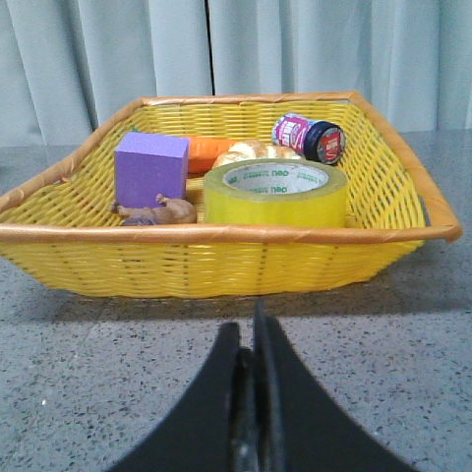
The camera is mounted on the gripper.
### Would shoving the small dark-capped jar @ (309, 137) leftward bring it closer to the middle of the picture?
yes

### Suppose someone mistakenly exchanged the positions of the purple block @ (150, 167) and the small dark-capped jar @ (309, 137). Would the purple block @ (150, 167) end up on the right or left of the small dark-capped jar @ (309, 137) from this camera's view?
right

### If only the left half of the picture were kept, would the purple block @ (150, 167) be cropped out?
no

